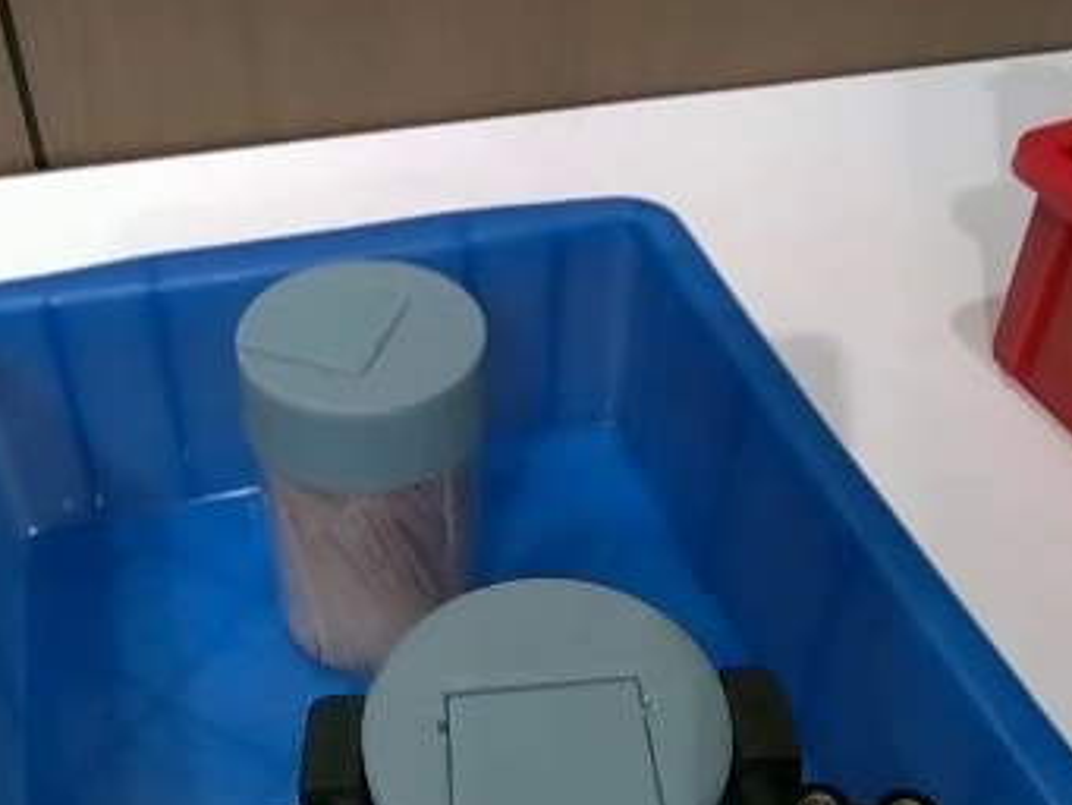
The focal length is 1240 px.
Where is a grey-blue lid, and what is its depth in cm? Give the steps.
Position in the image: (359, 356)
Edges: (240, 377), (482, 377)
Apparent size = 482 - 240 = 242 px
True size ≈ 4.4 cm
Distance = focal length × true size / apparent size = 1240 × 4.4 / 242 = 22.5 cm
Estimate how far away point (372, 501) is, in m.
0.231
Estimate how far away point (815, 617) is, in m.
0.239
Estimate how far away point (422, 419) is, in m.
0.223
